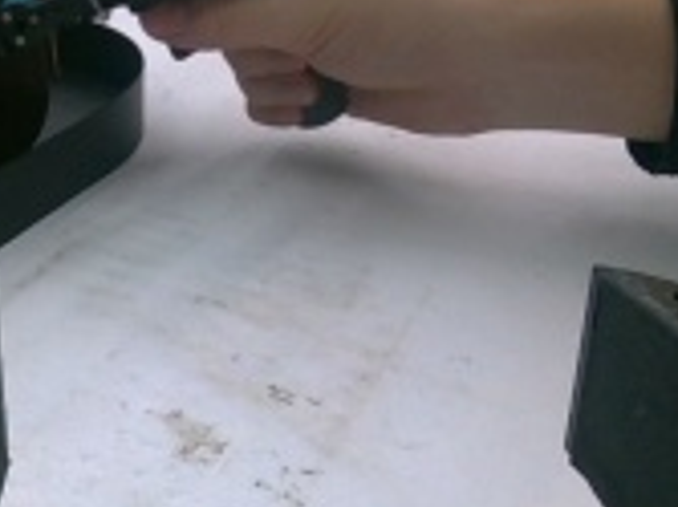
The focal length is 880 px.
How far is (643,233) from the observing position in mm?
361

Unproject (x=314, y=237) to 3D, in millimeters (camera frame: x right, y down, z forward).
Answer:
(-10, -6, 330)

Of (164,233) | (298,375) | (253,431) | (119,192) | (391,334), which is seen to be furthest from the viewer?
(119,192)

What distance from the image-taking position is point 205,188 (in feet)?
1.16

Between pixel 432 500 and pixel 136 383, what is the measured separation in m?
0.09

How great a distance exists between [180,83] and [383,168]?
0.407 feet

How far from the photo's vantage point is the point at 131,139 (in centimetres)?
36.6

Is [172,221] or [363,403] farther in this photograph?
[172,221]

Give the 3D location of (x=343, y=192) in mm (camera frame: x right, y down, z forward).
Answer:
(0, -24, 363)

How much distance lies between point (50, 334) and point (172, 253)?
6.0cm

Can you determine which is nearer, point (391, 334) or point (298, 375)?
point (298, 375)

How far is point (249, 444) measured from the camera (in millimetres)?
235

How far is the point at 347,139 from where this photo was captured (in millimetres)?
405

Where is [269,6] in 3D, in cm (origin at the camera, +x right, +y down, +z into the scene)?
(-2.6, -8.9, 32.6)

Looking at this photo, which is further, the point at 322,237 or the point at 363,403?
the point at 322,237

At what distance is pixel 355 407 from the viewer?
253 millimetres

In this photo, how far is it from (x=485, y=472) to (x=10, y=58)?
0.21 meters

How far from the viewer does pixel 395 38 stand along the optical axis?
1.083 feet

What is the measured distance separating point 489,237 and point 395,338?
79mm

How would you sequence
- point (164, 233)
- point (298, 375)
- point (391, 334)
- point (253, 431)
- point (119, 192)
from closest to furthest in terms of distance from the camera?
point (253, 431) → point (298, 375) → point (391, 334) → point (164, 233) → point (119, 192)

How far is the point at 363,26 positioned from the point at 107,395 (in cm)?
16.5

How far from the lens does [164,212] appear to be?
0.33m

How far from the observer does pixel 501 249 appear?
1.106ft
